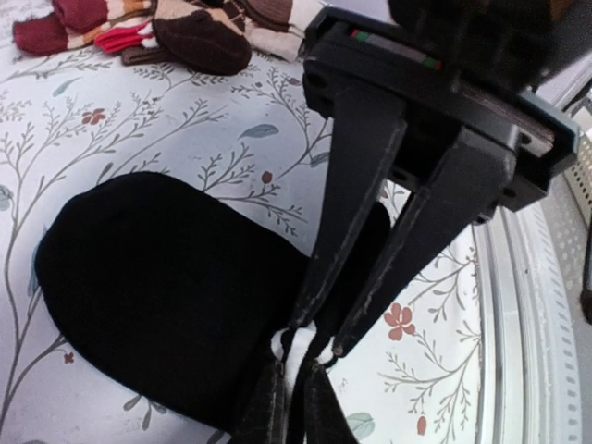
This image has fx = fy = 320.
Can you see whether the socks at (156, 296) or the point at (110, 138) is farther from the camera? -> The point at (110, 138).
Tell me if the point at (60, 217) is nearer to the camera than 0.2 metres. Write 1 for yes and 0 for no. -> 1
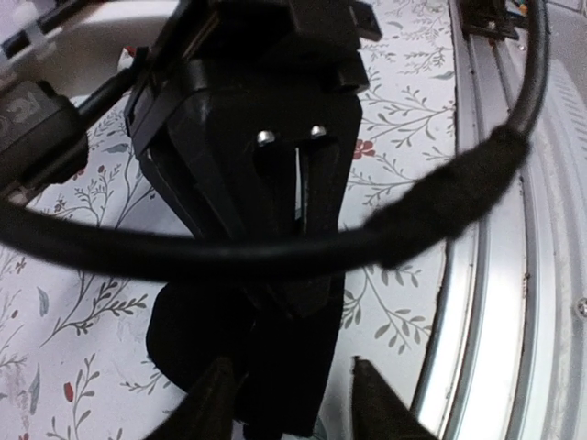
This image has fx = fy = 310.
Can you see whether the point at (476, 351) or the point at (105, 58) is farther from the camera? -> The point at (476, 351).
Tell me if the socks at (197, 335) is nearer to the camera than 0.081 metres. Write 1 for yes and 0 for no. -> 0
